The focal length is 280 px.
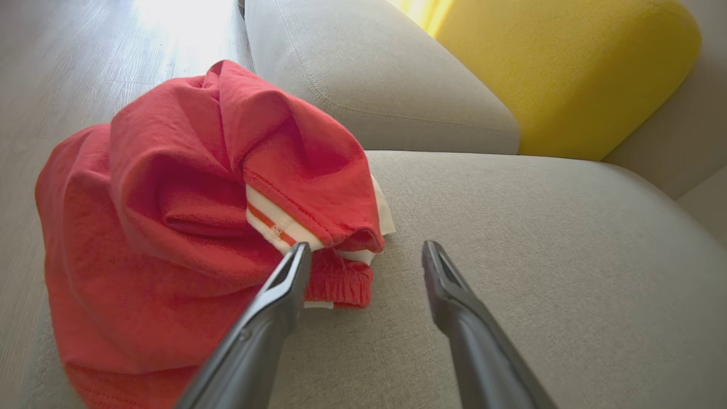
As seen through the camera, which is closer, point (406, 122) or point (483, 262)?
point (483, 262)

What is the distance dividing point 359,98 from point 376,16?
0.582 meters

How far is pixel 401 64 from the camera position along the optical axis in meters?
0.658

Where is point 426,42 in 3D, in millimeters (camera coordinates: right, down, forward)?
(194, -498, 869)

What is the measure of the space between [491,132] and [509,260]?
1.369 ft

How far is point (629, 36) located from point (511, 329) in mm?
692

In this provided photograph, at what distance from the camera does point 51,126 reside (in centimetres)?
71.3

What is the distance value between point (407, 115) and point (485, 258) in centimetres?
32.7

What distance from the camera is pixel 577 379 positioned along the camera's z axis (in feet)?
0.747

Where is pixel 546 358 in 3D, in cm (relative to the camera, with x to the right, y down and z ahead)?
(15.2, 12.8, 23.3)

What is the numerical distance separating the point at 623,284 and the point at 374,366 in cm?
33.5

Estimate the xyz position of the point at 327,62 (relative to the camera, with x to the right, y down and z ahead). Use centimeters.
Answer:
(-7.4, -29.2, 58.3)

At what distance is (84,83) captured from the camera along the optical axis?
0.863 m

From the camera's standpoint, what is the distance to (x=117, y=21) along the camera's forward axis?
1.200 metres

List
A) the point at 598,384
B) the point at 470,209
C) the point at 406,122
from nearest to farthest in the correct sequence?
the point at 598,384, the point at 470,209, the point at 406,122

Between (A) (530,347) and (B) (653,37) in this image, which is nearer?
(A) (530,347)

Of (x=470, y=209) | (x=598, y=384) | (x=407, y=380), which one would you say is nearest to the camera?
(x=407, y=380)

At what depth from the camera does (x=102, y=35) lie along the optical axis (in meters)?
1.091

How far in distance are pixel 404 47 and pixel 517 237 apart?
62.8 centimetres

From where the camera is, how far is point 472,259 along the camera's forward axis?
0.288m

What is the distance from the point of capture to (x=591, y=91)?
61.4 centimetres

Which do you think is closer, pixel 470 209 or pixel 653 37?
pixel 470 209

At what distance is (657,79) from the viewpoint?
0.576 m
